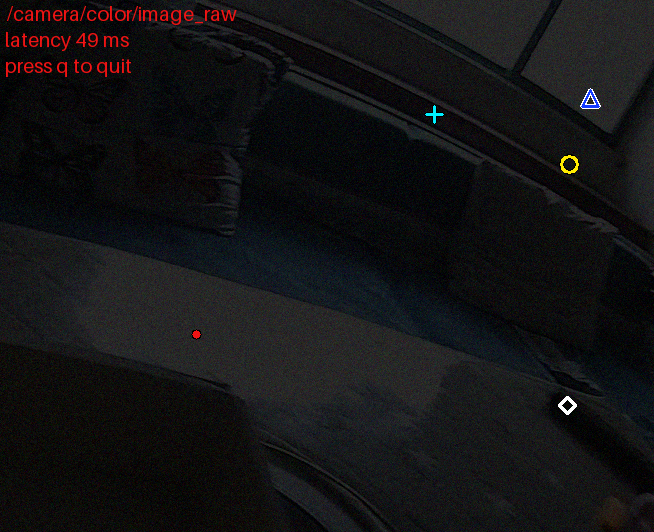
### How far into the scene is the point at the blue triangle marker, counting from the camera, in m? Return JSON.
{"estimate_m": 2.93}

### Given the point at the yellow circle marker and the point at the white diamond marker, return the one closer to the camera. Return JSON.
{"estimate": "point at the white diamond marker"}

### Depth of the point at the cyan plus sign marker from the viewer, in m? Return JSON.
{"estimate_m": 2.29}

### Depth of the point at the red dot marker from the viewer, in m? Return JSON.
{"estimate_m": 0.49}

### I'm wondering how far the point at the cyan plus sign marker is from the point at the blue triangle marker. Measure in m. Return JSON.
{"estimate_m": 1.13}

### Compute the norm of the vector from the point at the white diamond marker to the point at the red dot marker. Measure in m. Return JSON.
{"estimate_m": 0.42}

